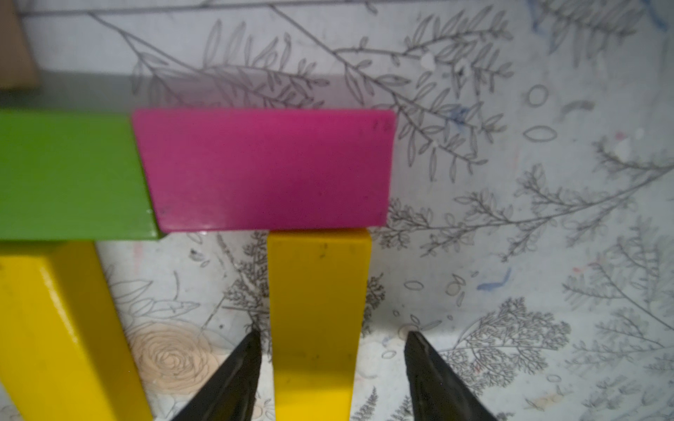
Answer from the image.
Q: Q: lateral offset of the pink block at (x=242, y=168) from the end effector's fingertips. Round it. Write numbers in words.
A: left: two centimetres
Q: the move, not forward, that aims the claw at the green block at (x=73, y=189)? Round it. Write numbers in words.
A: left: six centimetres and up: seven centimetres
Q: Under 10 centimetres from my fingertips to the yellow leg block at (x=319, y=262)?
A: yes
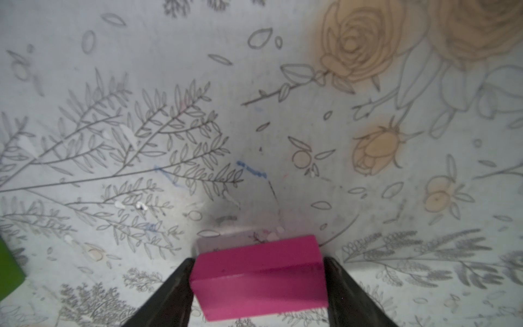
Q: Under 3 centimetres from my fingertips to the pink block?
A: yes
